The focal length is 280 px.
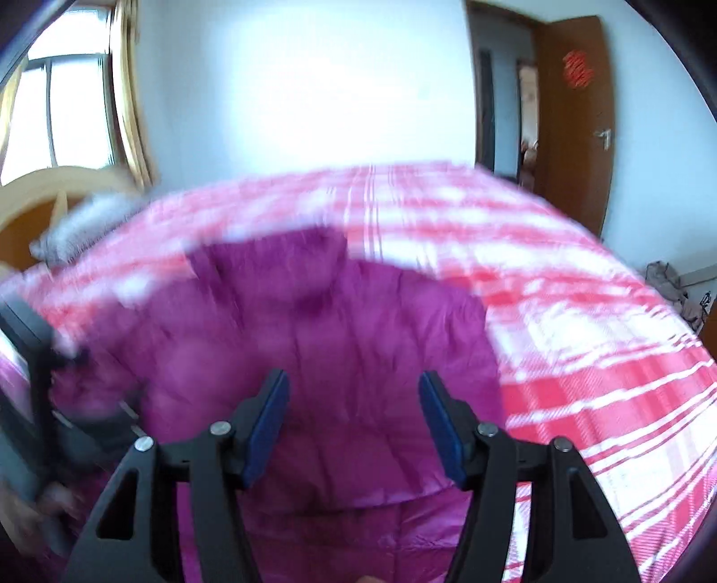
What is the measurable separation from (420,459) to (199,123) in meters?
2.192

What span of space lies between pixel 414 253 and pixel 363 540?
1.055 ft

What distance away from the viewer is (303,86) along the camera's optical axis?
4.377 ft

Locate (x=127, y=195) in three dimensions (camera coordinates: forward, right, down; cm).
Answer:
(110.7, -129.6, -63.9)

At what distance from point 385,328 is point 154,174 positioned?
1.850 meters

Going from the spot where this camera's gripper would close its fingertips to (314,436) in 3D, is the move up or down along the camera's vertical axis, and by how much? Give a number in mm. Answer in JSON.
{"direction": "down", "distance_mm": 45}

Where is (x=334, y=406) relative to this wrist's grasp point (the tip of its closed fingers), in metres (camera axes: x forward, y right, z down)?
(0.045, -0.012, 0.031)

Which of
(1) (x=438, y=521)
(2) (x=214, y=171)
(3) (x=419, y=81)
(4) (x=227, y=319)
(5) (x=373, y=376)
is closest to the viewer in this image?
(1) (x=438, y=521)

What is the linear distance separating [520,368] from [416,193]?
1.677ft

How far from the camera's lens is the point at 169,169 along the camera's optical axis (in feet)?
5.173

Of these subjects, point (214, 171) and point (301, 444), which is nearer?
point (301, 444)

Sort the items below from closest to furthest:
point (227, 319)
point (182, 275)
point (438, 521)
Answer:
point (438, 521)
point (227, 319)
point (182, 275)

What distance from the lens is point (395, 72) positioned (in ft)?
4.179

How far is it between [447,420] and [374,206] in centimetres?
51.0

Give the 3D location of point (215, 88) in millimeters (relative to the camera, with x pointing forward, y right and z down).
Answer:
(1282, -931, -1495)

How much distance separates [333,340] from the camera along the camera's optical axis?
0.217m

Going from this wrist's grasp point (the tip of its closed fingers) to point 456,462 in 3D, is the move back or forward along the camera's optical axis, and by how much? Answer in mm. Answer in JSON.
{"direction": "back", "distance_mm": 63}

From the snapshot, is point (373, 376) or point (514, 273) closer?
point (373, 376)

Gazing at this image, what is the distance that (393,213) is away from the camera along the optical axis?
48.8 cm

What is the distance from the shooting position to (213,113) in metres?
1.394

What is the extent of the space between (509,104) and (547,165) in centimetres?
97.1

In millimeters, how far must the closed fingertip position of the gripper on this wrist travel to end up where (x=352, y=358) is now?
74

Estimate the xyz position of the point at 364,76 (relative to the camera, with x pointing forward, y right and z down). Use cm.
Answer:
(129.8, 8.8, -145.2)

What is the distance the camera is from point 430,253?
349 millimetres

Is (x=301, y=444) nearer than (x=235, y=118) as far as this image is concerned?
Yes

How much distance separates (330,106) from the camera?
142.4cm

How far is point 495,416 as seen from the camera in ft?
0.479
